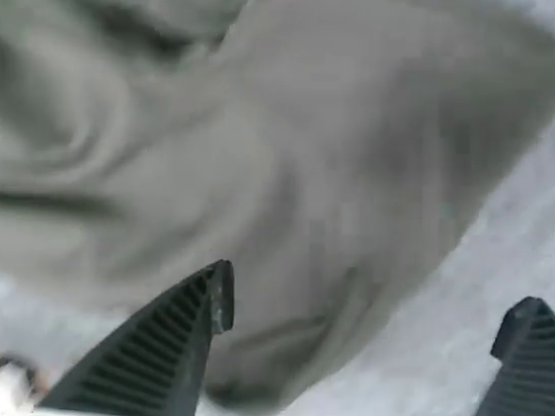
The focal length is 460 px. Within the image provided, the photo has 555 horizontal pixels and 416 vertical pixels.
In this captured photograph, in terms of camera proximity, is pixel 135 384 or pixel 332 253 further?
pixel 332 253

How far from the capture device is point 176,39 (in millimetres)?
168

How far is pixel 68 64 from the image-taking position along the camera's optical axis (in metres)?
0.172

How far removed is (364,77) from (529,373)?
0.117 metres

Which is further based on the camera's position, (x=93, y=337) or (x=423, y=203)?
(x=93, y=337)

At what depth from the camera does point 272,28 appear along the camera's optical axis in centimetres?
16.4

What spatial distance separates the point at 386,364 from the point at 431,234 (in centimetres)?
8.1

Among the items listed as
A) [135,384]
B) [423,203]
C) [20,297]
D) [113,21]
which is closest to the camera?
[135,384]

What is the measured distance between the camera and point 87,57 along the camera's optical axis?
0.171 m

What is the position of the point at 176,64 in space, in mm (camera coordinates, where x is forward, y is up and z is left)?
(171, 54, 38)

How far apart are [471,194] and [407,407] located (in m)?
0.132

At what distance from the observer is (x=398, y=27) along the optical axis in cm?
16.3

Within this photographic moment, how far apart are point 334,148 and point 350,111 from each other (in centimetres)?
1.6

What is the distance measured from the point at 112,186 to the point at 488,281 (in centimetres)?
17.4

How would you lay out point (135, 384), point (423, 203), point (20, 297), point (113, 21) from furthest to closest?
1. point (20, 297)
2. point (423, 203)
3. point (113, 21)
4. point (135, 384)

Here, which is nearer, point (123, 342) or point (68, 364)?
point (123, 342)

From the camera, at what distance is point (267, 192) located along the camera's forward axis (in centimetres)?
19.6

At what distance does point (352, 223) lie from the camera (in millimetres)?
201

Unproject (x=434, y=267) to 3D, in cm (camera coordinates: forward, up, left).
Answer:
(21.0, -2.7, -7.2)

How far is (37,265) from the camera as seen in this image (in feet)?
0.719

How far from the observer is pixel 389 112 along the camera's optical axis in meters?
0.177

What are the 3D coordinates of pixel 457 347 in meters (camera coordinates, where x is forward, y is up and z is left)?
(0.232, -0.070, -0.090)

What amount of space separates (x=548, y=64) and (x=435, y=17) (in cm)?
4.5
